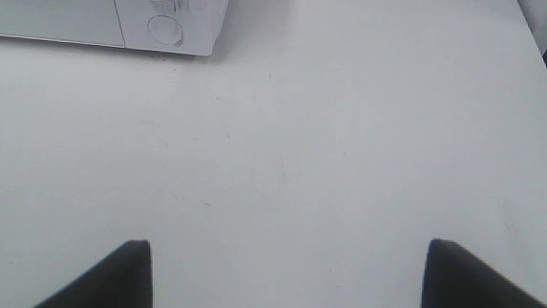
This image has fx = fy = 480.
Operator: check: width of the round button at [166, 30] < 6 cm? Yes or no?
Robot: yes
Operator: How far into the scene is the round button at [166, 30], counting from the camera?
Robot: roughly 49.4 cm
